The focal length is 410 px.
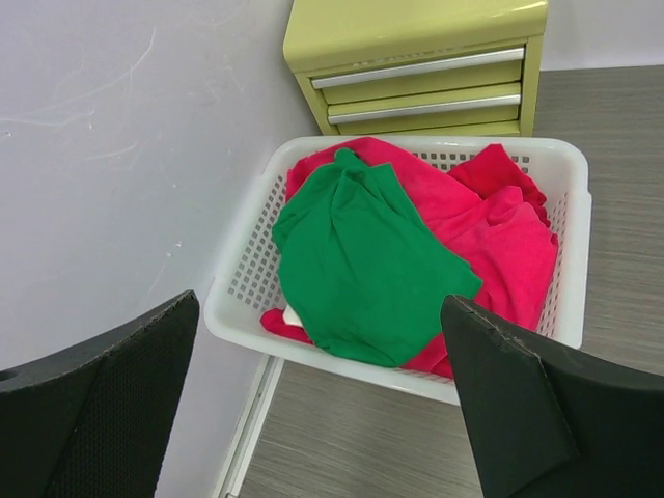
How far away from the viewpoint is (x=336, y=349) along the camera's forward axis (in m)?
0.363

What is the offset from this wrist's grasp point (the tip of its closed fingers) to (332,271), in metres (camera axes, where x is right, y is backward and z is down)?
(0.003, -0.269, 0.002)

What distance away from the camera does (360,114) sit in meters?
0.541

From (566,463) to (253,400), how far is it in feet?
1.544

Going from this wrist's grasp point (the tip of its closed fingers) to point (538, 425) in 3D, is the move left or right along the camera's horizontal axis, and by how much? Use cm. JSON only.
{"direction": "right", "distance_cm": 4.6}

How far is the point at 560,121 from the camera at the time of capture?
0.521 m

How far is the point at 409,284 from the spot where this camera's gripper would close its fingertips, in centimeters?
22.9

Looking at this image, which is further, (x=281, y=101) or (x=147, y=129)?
(x=281, y=101)

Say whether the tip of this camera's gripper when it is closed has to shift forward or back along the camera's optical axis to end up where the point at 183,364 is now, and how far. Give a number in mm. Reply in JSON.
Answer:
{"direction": "back", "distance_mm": 18}

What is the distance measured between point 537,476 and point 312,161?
17.72 inches

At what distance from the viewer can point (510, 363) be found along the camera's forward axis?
95mm

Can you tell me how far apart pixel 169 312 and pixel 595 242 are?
456 mm

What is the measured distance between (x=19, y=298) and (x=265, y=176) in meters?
0.290

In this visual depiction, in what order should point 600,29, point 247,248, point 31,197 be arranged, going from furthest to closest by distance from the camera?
point 600,29, point 247,248, point 31,197

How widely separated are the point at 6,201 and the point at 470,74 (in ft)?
1.470

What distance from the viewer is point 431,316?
36.1 cm

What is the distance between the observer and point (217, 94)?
42.7 centimetres

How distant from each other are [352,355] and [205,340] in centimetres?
18.8

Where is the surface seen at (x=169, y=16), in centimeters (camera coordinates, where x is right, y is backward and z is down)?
(-14.6, -36.0, -21.0)

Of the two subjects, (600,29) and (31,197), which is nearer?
(31,197)

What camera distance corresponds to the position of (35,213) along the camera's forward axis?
284mm

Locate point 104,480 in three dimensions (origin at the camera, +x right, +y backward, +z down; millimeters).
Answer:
(-48, -85, 48)

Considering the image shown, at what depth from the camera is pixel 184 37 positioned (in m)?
0.377

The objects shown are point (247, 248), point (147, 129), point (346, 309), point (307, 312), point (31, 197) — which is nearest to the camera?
point (31, 197)

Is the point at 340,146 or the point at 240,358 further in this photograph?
the point at 240,358

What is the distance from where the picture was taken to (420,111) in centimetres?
50.7

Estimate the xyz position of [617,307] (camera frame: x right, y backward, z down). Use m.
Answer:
(0.281, -0.397, 0.056)
